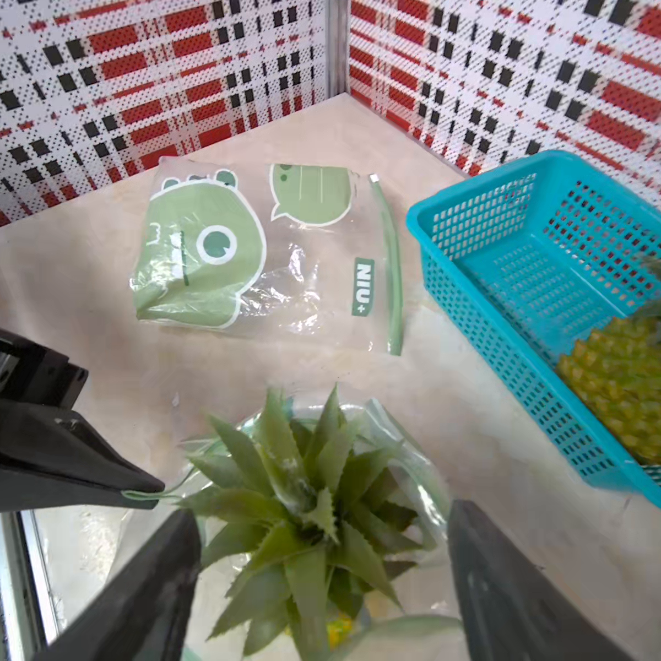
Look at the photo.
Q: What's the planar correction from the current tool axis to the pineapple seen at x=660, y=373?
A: right 25.1 cm; down 6.5 cm
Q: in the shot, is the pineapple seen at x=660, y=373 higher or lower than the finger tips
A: higher
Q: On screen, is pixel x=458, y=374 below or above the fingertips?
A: above
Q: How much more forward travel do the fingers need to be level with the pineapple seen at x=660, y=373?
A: 17.1 cm
